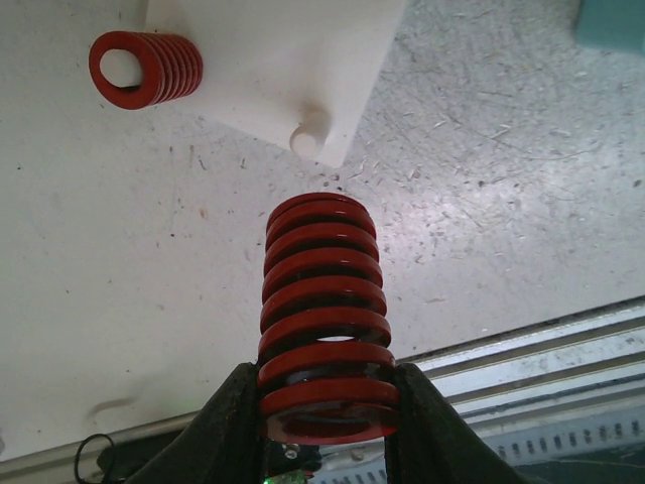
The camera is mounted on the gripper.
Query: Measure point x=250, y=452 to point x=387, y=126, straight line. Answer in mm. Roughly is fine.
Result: 189 mm
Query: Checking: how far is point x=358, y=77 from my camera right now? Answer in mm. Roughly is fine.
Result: 198 mm
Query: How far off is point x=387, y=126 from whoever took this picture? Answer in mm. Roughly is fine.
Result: 222 mm
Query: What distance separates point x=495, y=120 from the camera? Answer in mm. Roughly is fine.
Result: 216 mm
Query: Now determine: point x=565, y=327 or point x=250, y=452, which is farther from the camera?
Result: Point x=565, y=327
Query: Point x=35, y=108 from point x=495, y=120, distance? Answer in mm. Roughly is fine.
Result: 270 mm
